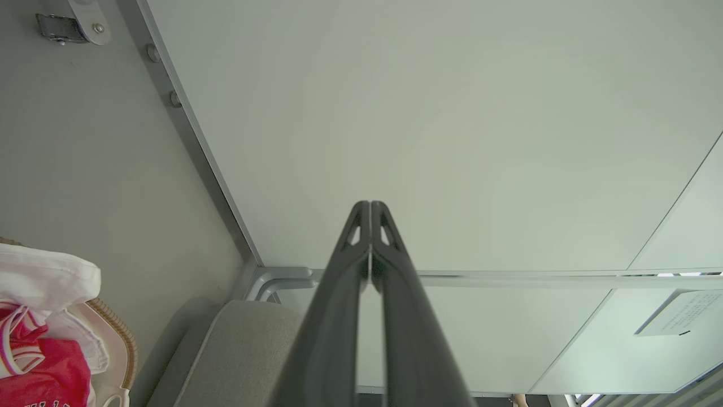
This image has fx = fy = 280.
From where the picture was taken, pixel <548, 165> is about 57.1 cm away.
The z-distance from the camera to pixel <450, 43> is 46.6 cm.
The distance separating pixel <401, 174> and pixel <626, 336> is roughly 101.7 cm.
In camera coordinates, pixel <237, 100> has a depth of 56.8 cm.
